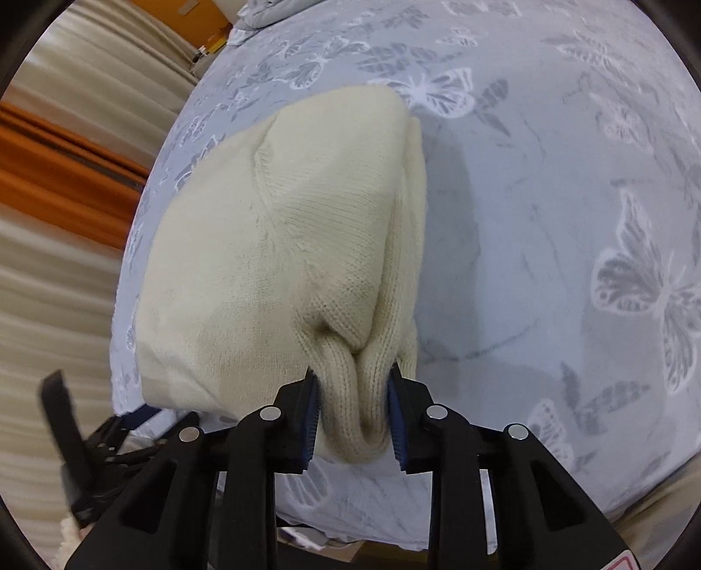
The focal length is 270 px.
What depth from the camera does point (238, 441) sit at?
0.064 meters

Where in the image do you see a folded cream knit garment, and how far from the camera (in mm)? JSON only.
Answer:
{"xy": [280, 245], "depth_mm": 145}

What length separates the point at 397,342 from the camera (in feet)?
0.346

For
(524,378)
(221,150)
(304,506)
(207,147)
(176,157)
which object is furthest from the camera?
(176,157)

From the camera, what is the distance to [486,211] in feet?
0.513

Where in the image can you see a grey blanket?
[262, 13]

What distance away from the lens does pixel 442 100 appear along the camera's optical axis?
0.617 ft

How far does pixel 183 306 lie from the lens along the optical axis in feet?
0.551

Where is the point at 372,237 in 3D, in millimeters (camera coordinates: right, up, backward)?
(9, 25, -116)

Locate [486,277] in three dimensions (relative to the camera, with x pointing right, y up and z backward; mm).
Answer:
(81, 11, -150)

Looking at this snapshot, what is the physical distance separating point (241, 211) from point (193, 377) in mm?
118

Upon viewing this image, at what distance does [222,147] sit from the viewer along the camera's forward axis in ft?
0.717

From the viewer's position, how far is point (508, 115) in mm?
159

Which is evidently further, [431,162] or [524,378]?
[431,162]

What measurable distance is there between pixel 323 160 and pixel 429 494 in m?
0.217

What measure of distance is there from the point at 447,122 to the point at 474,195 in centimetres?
7.8

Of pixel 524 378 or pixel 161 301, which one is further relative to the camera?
pixel 161 301

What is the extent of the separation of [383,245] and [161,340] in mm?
177

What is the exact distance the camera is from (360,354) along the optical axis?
10.6cm
